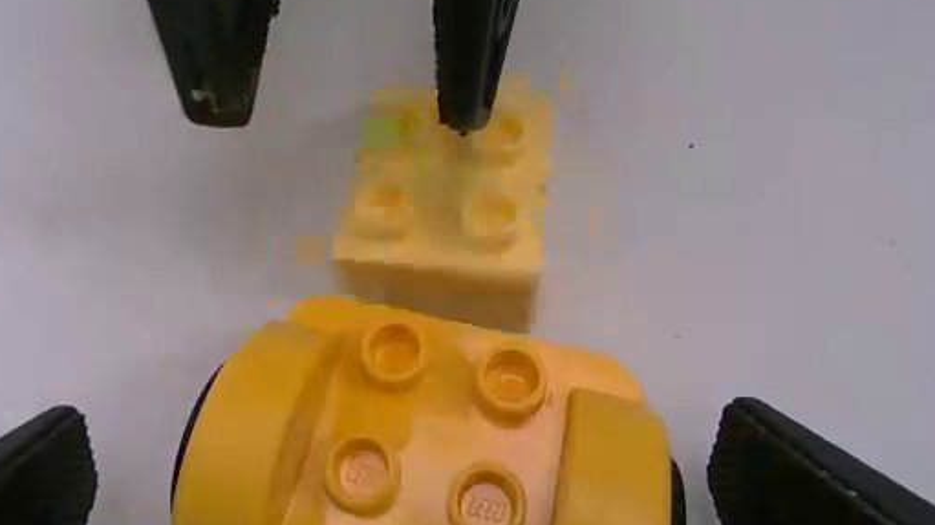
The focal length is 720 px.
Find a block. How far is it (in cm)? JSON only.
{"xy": [440, 236], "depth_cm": 11.0}
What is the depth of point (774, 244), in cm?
12.8
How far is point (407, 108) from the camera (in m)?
0.125
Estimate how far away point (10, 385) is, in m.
0.123
